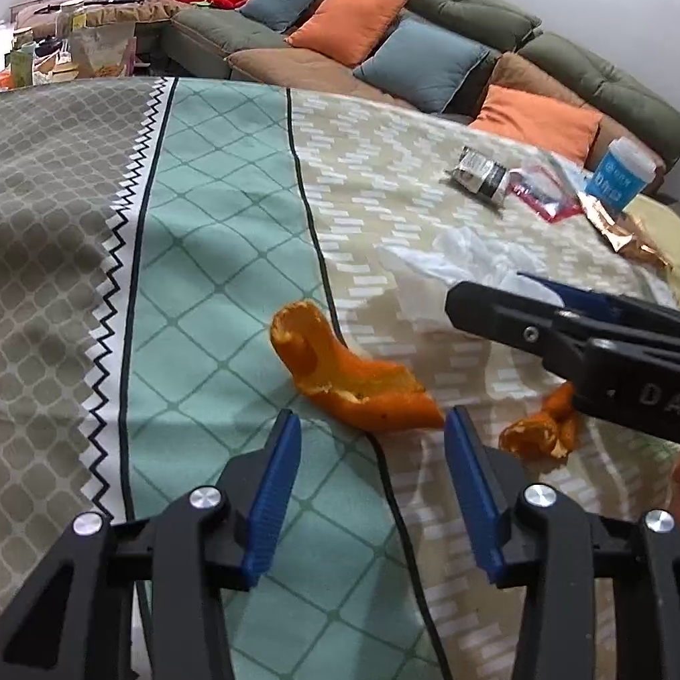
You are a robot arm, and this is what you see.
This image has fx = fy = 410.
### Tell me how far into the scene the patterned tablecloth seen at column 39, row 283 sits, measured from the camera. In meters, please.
around 0.117 meters

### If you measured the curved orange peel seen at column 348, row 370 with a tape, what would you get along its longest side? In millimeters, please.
around 60 millimeters

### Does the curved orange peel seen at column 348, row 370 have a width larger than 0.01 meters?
yes

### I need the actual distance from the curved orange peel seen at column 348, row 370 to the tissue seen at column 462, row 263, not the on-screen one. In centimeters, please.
around 8.2 centimeters

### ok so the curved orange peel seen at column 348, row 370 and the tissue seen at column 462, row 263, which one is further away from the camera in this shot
the tissue

